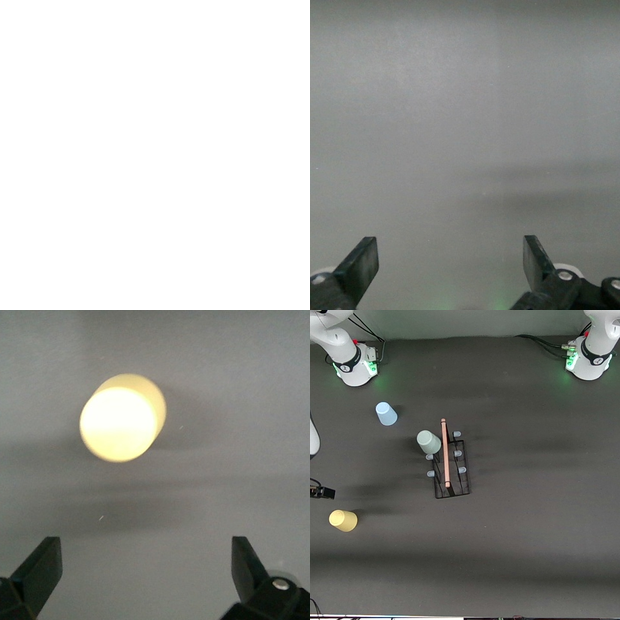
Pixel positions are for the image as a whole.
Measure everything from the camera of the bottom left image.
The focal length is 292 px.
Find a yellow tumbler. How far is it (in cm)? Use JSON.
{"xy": [122, 417], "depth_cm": 21.0}
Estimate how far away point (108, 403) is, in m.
0.21
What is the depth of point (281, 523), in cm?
32.9
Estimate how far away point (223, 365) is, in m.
0.29
